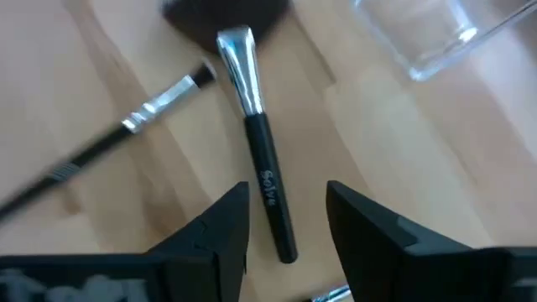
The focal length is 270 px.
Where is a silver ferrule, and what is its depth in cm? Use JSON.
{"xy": [236, 42], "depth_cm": 13.3}
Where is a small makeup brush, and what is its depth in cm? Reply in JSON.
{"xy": [64, 170], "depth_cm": 13.0}
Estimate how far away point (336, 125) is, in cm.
13.9
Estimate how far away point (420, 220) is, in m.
0.135
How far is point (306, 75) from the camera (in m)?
0.142
